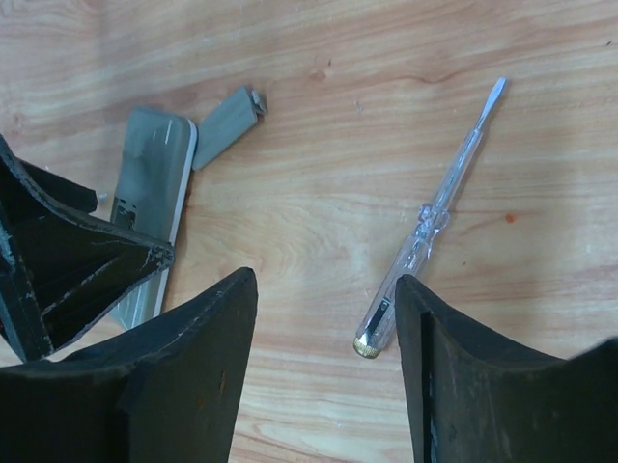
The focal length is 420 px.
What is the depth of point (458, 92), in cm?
17.9
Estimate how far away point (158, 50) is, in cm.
25.8
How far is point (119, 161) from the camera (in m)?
0.275
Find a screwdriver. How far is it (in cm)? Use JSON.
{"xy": [377, 327], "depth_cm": 19.3}
